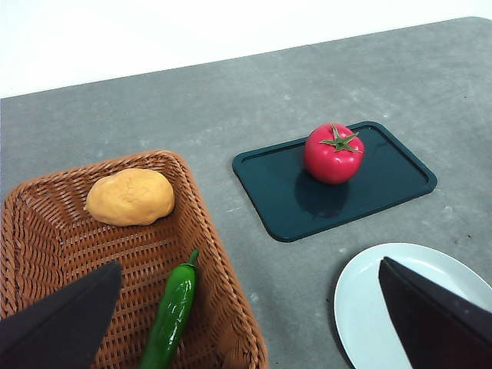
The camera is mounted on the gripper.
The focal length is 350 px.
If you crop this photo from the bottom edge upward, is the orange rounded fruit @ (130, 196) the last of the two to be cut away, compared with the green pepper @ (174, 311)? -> yes
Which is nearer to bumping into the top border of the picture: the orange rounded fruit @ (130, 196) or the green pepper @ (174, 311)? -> the orange rounded fruit
